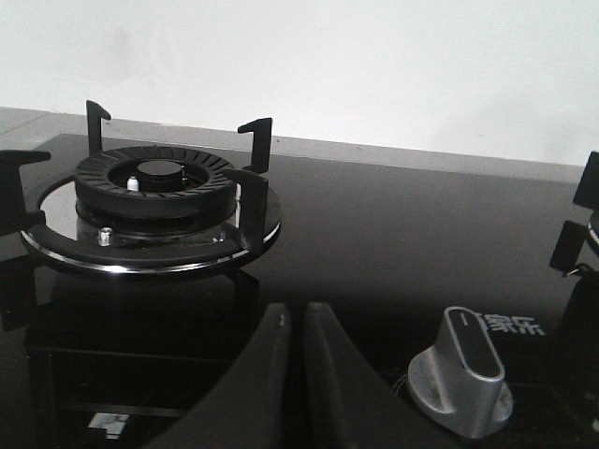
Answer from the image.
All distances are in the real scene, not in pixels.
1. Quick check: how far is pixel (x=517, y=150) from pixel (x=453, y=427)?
roughly 50.8 centimeters
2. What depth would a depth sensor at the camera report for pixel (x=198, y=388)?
roughly 19.7 centimeters
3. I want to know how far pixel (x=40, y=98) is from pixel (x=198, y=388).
roughly 50.3 centimeters
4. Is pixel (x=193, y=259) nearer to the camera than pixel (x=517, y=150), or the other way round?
pixel (x=193, y=259)
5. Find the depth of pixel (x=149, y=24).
roughly 53.6 centimeters
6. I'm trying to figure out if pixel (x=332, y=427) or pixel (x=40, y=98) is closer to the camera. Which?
pixel (x=332, y=427)
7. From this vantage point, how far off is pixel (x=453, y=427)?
roughly 18.4 centimeters
